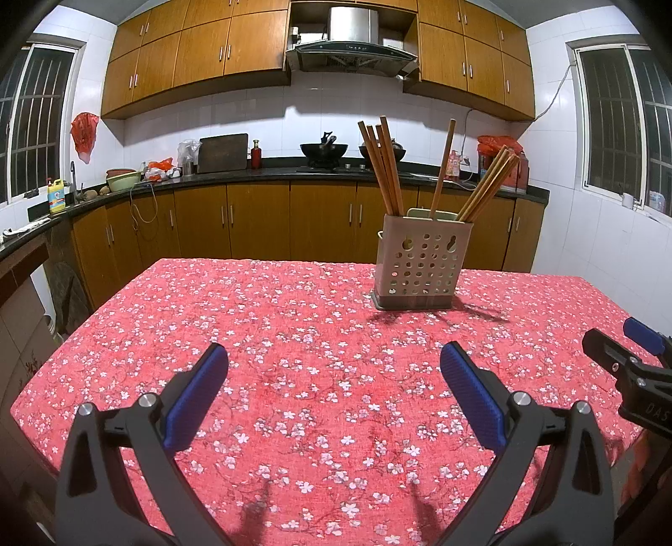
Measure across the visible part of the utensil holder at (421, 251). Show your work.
Real size: about 15.7 cm
Edges: (417, 309), (427, 209)
Size in the image = sqrt((427 - 417)^2 + (309 - 209)^2) = 100 px
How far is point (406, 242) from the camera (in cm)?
34.1
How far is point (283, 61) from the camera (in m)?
1.221
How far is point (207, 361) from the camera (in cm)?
8.8
